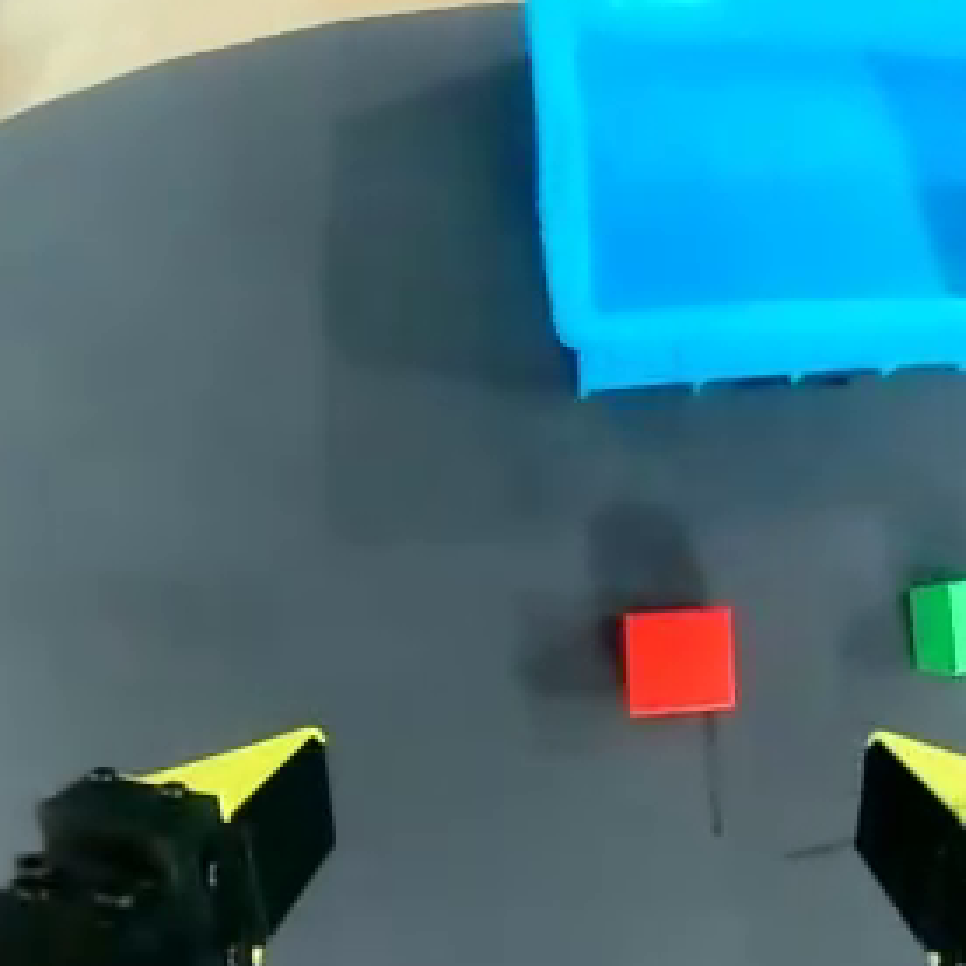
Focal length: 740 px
<question>Can you estimate how wide the red cube at (680, 670) actually is? [millimeters]</question>
<answer>31mm.</answer>
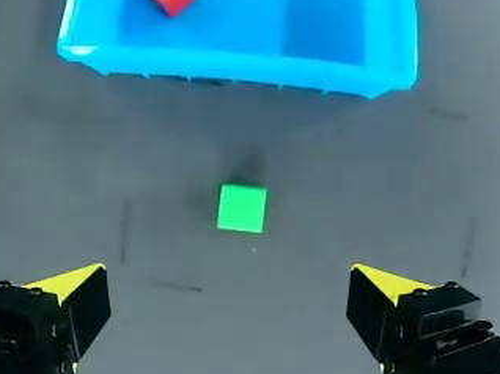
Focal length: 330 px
<question>Can you estimate how wide the small bright green cube at (242, 201) actually is? [millimeters]</question>
<answer>30mm.</answer>
